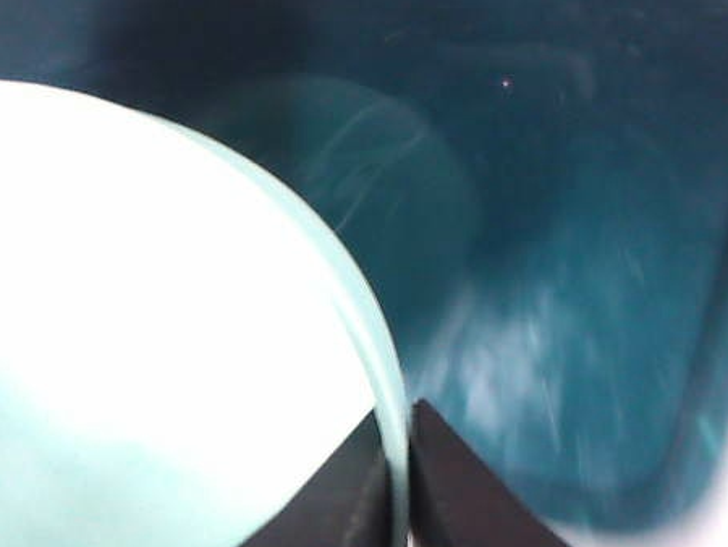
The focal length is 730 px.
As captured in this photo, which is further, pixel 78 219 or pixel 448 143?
pixel 448 143

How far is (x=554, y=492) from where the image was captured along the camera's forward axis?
0.192 m

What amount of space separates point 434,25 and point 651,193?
6.3cm

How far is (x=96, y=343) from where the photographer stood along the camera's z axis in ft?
0.519

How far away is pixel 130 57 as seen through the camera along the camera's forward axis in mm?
181

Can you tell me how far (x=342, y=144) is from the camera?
6.98 inches

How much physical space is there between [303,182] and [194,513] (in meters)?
0.080

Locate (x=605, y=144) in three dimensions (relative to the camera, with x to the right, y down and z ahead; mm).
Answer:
(56, -30, 165)

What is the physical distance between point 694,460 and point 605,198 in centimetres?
7.1

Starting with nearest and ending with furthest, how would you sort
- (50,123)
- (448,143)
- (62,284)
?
(50,123)
(62,284)
(448,143)

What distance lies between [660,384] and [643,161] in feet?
0.183

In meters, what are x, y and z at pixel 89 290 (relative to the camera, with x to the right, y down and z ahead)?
(-0.055, 0.003, 0.150)

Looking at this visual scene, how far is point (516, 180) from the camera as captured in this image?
0.171 meters

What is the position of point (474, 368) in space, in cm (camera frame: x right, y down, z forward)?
(2.8, 2.4, 18.6)

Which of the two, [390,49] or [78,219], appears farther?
[390,49]

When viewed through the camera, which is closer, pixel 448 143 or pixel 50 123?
pixel 50 123

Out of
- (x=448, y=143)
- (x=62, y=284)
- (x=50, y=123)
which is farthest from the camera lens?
(x=448, y=143)

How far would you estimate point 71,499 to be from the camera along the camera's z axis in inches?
6.41

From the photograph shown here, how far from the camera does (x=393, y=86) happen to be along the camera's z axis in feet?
0.560

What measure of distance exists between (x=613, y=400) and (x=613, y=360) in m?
0.011

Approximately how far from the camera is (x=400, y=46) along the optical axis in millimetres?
168

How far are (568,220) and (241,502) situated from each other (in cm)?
9.7

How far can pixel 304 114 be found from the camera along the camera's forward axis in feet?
0.580
